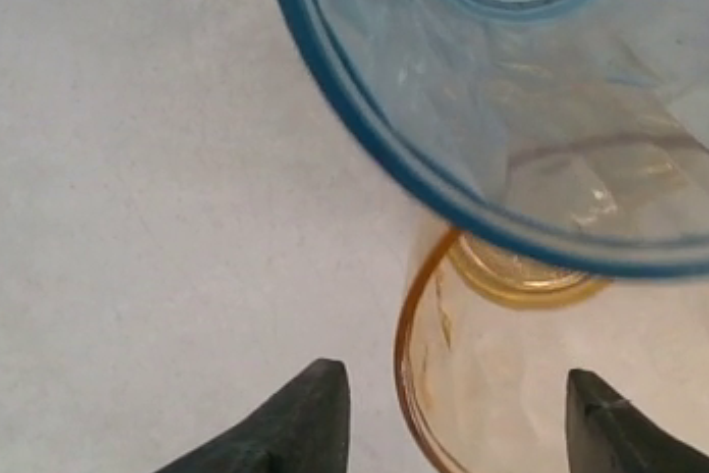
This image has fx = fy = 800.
To line up with the tray at pixel (x=29, y=178), the gripper must shift left.
Along where the gripper points, the separation between its tips and the tray at pixel (x=29, y=178) is 81 mm.
